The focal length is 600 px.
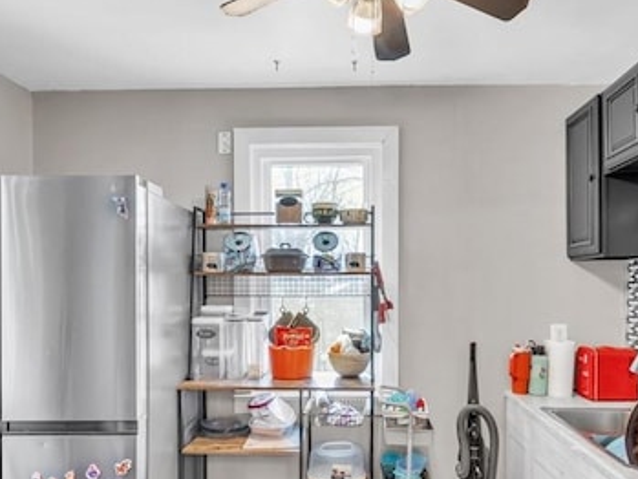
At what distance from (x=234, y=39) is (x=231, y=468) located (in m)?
2.18

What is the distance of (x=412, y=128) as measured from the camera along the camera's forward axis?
331cm

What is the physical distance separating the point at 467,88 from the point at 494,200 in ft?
2.03

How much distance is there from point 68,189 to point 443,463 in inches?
89.2

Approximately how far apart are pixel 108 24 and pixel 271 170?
1.10 meters

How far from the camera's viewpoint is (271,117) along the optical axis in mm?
3394

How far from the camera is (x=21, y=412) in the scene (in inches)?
93.0

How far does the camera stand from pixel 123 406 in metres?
2.36

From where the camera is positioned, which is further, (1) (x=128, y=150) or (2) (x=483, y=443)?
(1) (x=128, y=150)

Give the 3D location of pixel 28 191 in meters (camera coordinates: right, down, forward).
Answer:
(-1.12, -0.18, 2.42)

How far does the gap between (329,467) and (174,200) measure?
5.40ft

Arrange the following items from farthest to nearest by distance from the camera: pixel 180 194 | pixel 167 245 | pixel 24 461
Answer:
pixel 180 194
pixel 167 245
pixel 24 461

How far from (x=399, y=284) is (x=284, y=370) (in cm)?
79

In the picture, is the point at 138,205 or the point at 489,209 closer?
the point at 138,205

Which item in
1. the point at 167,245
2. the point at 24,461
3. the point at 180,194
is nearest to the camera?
the point at 24,461

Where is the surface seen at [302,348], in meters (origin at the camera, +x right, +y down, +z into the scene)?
(-0.08, 0.53, 2.92)

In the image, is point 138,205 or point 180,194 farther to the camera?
point 180,194

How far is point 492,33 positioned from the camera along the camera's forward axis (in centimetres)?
264

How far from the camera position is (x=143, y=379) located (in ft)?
8.02

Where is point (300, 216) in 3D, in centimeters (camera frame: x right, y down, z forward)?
(-9, -11, 308)

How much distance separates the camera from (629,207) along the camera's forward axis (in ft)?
9.11

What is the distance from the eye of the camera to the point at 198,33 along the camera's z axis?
269 centimetres

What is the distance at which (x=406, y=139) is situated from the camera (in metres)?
3.31
